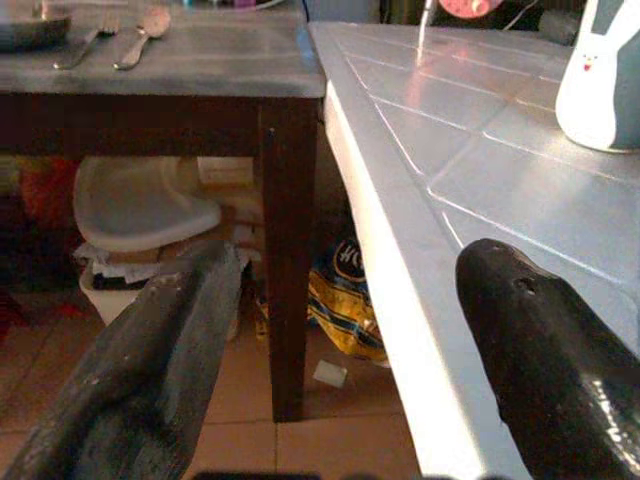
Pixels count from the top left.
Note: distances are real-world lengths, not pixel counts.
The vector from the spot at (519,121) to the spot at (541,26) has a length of 16 in.
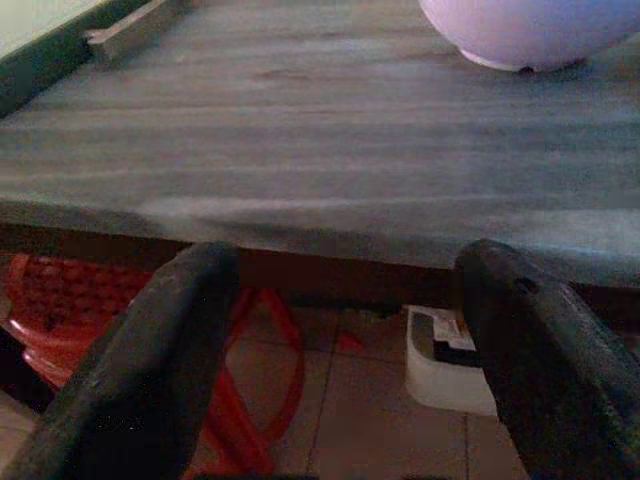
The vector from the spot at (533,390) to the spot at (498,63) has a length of 8 in.
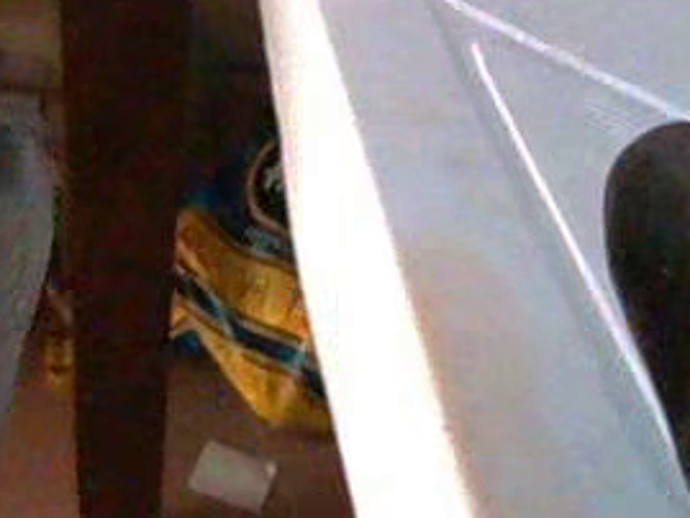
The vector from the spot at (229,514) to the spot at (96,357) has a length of 13 in.
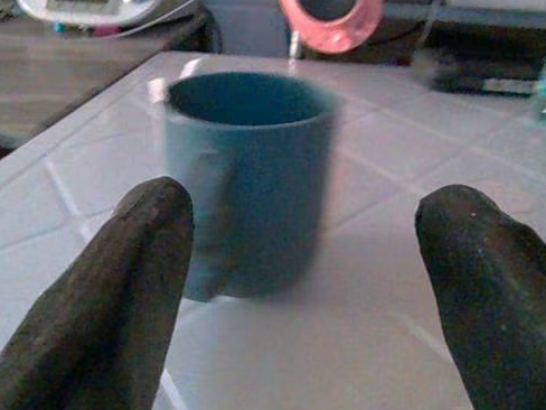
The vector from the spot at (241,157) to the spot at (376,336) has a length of 4 in.
